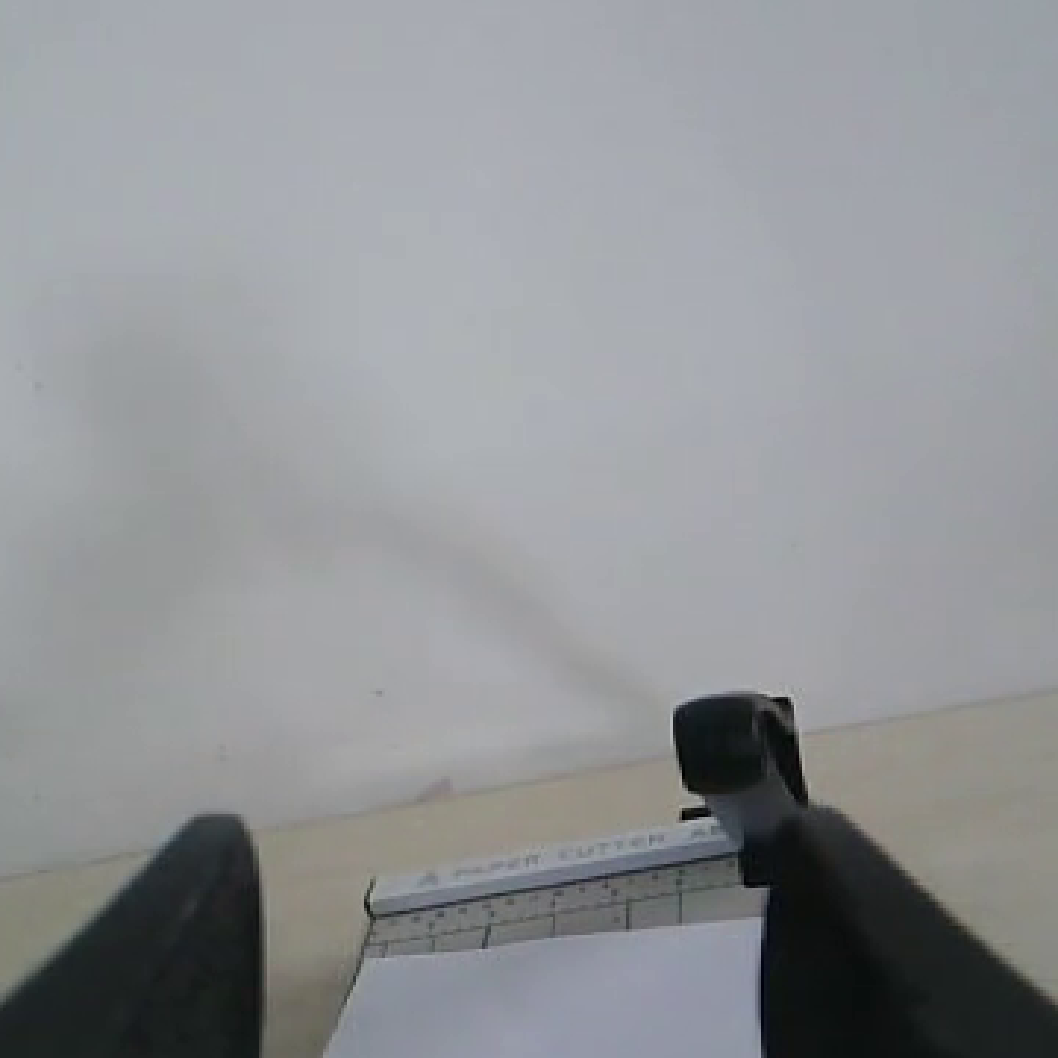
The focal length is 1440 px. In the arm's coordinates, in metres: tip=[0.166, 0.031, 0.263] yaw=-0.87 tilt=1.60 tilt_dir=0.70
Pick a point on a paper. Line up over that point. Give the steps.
Paper: pixel (577, 1041)
Where the gripper would land: below the picture
Gap right in the picture ≈ -0.049 m
Gap up in the picture ≈ 0.315 m
Picture right, in the arm's axes = (cos(yaw), sin(yaw)) = (cos(-0.87), sin(-0.87)) = (0.645, -0.764)
Picture up, in the arm's axes = (-sin(yaw), cos(yaw)) = (0.764, 0.645)
Move = gap right * picture right + gap up * picture up = -0.049 * (0.645, -0.764) + 0.315 * (0.764, 0.645) = (0.209, 0.241) m
Target = tip + move = (0.166, 0.031) + (0.209, 0.241) = (0.375, 0.272) m
Distance to move = sqrt(0.209^2 + 0.241^2) = 0.319 m
Lined up before moving (within 0.02 m)? 0.319 >= 0.02, so no
